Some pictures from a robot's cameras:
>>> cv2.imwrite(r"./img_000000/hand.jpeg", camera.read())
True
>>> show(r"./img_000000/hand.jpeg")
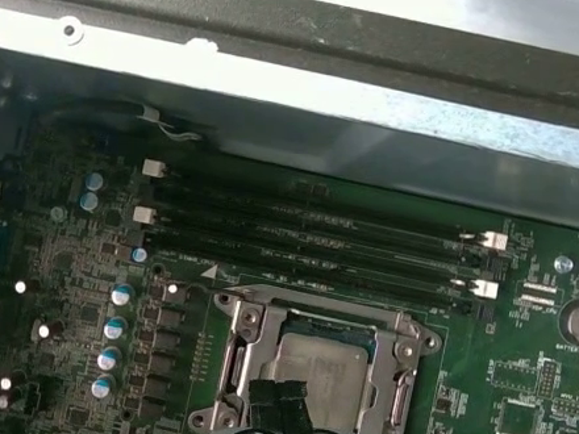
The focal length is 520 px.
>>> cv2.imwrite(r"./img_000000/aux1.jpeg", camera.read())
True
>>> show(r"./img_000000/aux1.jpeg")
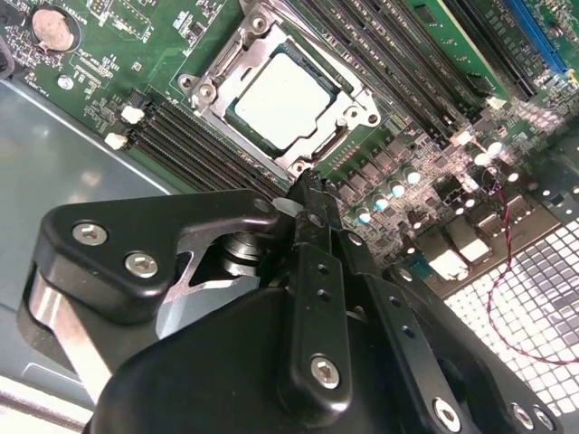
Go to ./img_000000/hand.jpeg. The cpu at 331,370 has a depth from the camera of 229 mm.
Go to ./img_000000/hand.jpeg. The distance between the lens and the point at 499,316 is 244 mm.
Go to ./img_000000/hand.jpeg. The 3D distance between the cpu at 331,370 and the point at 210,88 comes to 170 mm.
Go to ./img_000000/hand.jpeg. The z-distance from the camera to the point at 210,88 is 87 mm.
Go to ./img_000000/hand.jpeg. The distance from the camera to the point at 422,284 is 239 mm.
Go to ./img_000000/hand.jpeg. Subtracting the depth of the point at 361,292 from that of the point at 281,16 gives -151 mm.
